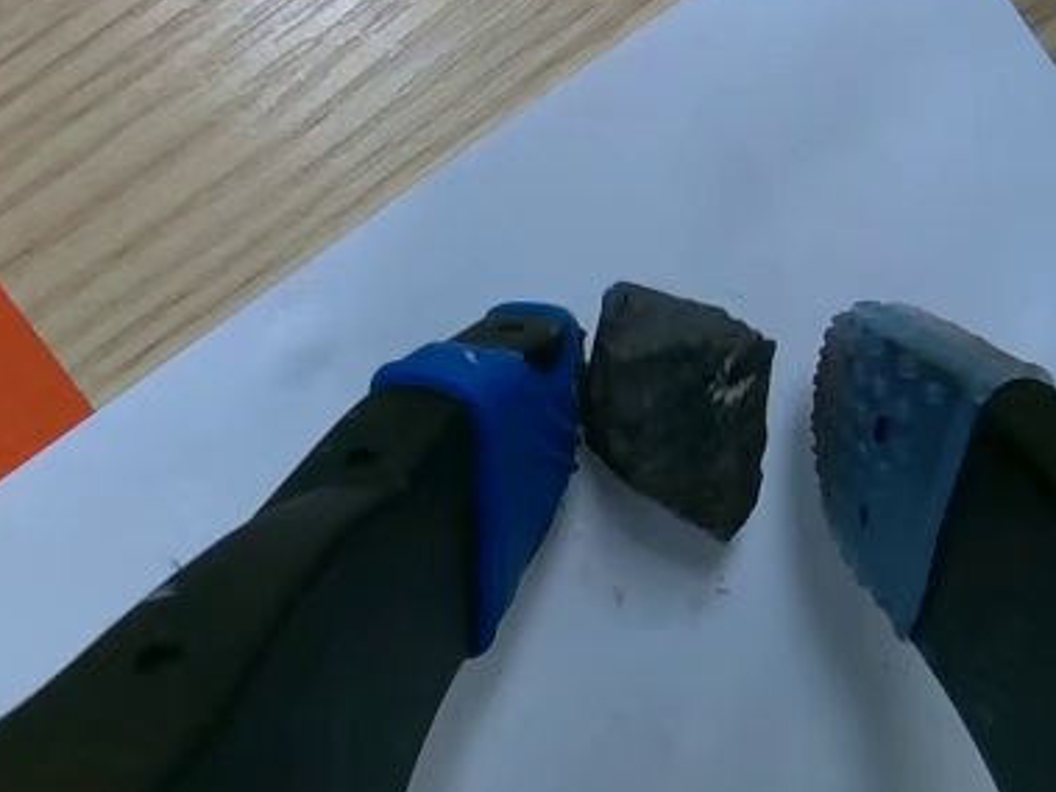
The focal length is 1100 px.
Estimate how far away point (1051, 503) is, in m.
0.095
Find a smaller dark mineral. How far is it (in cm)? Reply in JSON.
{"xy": [675, 372], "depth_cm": 12.9}
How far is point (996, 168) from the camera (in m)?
0.132
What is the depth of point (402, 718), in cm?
10.0
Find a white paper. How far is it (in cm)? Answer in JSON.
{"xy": [695, 776], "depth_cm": 12.5}
